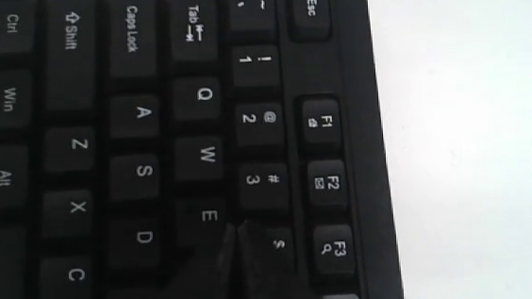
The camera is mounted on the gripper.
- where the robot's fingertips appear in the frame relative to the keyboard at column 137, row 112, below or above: below
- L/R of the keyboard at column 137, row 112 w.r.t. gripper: left
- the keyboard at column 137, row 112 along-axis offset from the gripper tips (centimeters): 3.7
